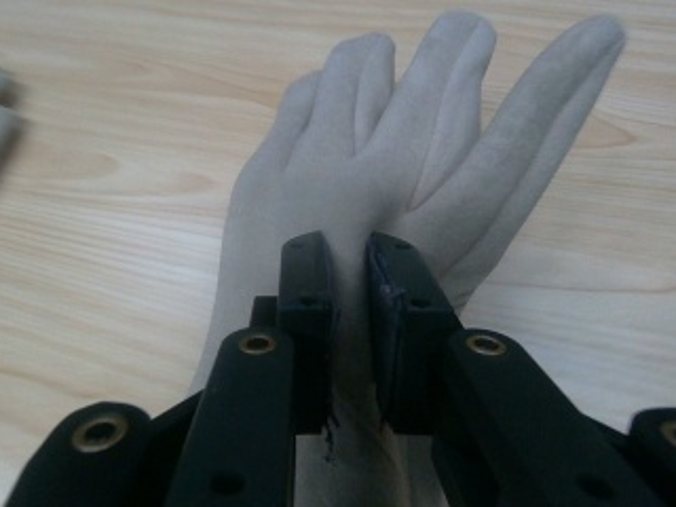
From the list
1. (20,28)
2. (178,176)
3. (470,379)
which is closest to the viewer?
(470,379)

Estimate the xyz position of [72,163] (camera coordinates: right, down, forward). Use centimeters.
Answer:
(-12.4, -4.2, 20.5)

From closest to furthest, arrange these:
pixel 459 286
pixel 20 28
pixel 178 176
pixel 459 286 → pixel 178 176 → pixel 20 28

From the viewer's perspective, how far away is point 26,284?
6.85 inches

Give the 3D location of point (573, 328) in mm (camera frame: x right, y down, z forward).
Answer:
(76, 25, 156)

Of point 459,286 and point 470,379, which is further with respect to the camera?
point 459,286

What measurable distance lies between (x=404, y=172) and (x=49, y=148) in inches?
7.23

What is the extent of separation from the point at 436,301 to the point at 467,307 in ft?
0.293

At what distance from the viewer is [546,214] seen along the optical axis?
17.9 cm

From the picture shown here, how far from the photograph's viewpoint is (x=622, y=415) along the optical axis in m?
0.143

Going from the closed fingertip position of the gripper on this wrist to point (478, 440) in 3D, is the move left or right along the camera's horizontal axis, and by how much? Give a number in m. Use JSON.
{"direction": "right", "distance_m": 0.018}

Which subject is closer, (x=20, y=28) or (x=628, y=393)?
(x=628, y=393)

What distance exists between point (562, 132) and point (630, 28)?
0.158m

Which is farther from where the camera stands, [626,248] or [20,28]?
[20,28]

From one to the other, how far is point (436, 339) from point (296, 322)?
0.023 meters

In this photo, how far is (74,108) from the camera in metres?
0.224

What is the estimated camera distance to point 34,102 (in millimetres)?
228

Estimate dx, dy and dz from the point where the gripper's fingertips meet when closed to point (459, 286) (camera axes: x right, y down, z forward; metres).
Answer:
(0.035, 0.003, 0.020)

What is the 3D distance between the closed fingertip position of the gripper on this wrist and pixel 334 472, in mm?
44

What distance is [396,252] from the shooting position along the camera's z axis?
0.313ft

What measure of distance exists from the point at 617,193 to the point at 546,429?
0.519 feet

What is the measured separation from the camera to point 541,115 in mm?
117

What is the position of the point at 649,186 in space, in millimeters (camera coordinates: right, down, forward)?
(118, -25, 184)

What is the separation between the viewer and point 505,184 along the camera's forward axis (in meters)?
0.116

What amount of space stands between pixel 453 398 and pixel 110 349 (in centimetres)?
13.4

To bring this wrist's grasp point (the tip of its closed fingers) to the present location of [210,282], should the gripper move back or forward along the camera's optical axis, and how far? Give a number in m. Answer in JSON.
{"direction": "forward", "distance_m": 0.058}

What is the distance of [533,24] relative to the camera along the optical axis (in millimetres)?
236
